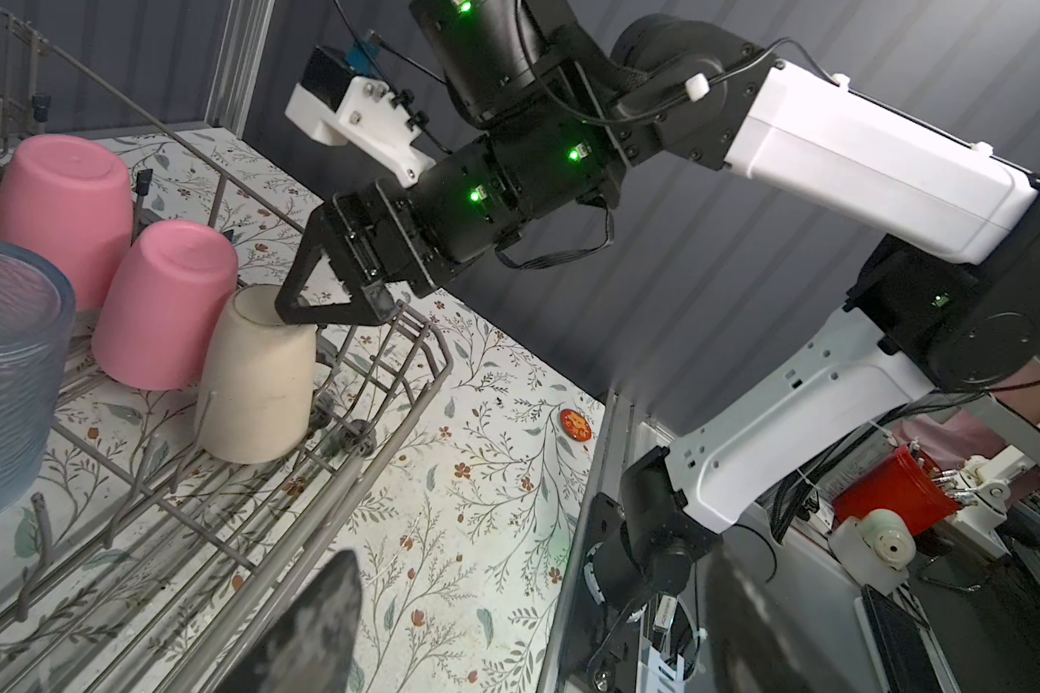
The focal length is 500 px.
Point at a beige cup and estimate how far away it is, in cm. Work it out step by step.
Pixel: (257, 378)
Opposite edges: (244, 463), (273, 285)
Size in the image = √((273 − 244)² + (463 − 285)²) = 180 px
Real size ≈ 12.1 cm
Distance from the camera = focal length × real size / size in the image = 500 × 12.1 / 180 = 33.6 cm
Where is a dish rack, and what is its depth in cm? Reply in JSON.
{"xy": [193, 560], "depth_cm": 34.1}
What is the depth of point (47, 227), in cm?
33.3
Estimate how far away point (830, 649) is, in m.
0.59
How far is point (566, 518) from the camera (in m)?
0.54
